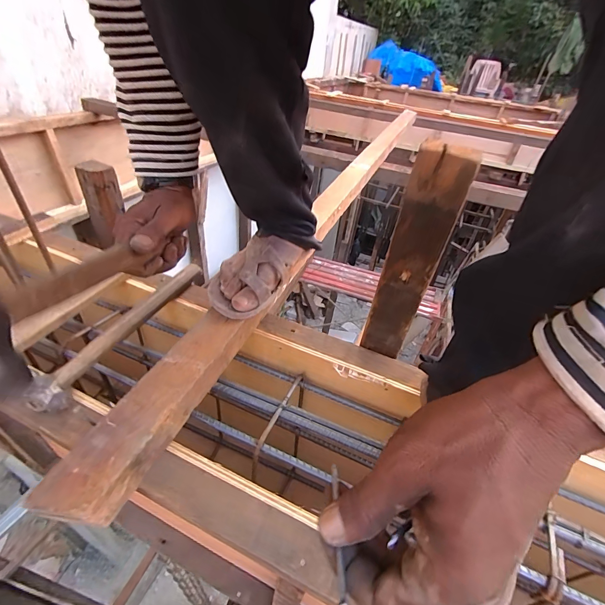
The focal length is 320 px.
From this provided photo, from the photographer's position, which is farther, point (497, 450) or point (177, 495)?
point (177, 495)

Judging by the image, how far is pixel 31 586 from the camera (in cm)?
145.4

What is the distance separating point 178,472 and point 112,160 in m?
1.72

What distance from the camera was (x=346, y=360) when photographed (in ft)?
1.65

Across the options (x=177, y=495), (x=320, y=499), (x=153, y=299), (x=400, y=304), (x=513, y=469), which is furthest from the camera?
(x=320, y=499)

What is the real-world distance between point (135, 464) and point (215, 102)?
0.35 meters

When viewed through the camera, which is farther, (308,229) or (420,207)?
(308,229)

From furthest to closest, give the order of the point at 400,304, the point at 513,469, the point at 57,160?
the point at 57,160 > the point at 400,304 > the point at 513,469

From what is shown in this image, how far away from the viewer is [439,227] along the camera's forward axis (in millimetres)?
382

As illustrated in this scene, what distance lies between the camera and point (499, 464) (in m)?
0.14

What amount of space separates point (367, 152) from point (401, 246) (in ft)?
2.54

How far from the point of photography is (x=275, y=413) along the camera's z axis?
0.46m

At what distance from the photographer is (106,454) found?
317 mm

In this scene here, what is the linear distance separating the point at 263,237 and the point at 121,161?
150.8 centimetres

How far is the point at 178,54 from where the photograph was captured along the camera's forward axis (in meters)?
0.25

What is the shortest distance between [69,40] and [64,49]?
4.7 centimetres

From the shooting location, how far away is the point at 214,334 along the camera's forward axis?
445mm

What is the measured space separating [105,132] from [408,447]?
2011mm

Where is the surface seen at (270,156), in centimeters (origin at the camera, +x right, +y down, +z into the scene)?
(-3.5, -16.3, 35.4)

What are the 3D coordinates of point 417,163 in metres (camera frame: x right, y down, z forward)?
(0.129, -0.155, 0.357)

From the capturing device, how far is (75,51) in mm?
1546

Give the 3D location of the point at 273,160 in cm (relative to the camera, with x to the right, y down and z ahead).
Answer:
(-3.4, -16.1, 36.2)
